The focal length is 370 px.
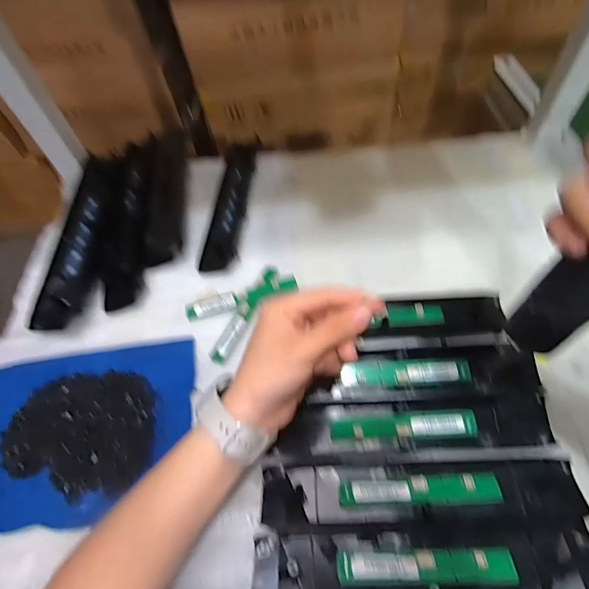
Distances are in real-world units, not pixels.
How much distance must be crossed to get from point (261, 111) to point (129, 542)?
103.6cm

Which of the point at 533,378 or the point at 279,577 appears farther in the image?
the point at 533,378

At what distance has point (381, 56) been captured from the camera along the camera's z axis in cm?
96.0

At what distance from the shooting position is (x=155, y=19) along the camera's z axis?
102.3 cm

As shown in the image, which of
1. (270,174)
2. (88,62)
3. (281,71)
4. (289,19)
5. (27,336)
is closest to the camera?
(27,336)

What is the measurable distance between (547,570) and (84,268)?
21.87 inches

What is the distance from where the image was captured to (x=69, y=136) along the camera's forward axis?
1.790 feet

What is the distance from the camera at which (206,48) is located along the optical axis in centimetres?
87.8

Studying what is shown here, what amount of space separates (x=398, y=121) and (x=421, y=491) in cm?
106.6

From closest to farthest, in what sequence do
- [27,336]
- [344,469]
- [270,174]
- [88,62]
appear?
[344,469] → [27,336] → [270,174] → [88,62]

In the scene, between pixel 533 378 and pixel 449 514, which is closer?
pixel 449 514

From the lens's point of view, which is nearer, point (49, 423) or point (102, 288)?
point (49, 423)

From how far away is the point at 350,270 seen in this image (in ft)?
1.562

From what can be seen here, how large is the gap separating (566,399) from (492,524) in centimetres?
13.7

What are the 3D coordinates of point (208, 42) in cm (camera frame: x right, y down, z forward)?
(-21.0, -61.8, 86.6)

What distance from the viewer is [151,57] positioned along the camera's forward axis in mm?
1040

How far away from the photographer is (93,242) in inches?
19.01

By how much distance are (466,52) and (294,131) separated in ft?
1.711

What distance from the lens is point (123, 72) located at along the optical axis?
1119 millimetres

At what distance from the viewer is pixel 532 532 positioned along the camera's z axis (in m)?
0.321

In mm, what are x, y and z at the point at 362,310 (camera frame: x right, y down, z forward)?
(50, 11, 268)

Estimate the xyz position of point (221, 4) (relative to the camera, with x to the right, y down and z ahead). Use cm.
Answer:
(-16.8, -66.9, 80.9)

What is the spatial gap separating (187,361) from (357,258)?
0.245 meters
